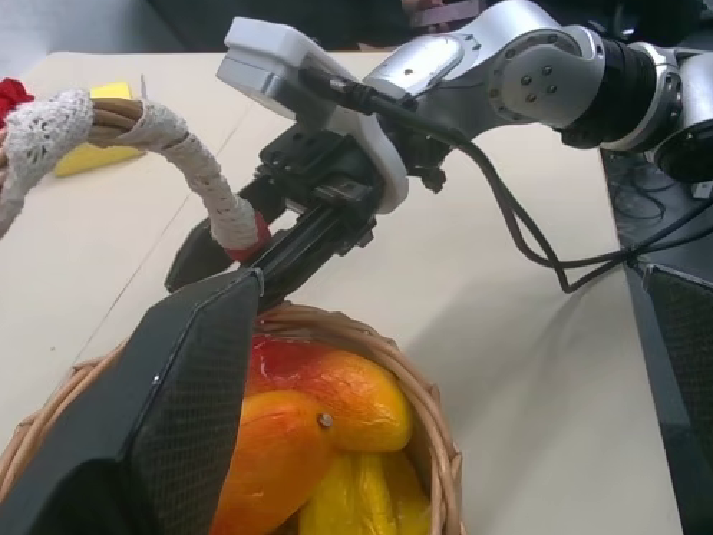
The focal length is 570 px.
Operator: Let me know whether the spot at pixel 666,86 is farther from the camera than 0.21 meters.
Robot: Yes.
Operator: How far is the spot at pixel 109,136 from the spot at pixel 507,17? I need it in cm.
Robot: It's about 21 centimeters.
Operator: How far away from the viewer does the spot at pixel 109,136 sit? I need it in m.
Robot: Maybe 0.16 meters.
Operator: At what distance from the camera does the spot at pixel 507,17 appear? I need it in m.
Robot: I'd say 0.29 meters.
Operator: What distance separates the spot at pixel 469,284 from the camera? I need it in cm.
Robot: 41 centimeters from the camera.
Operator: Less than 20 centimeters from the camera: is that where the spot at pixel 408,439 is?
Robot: No.
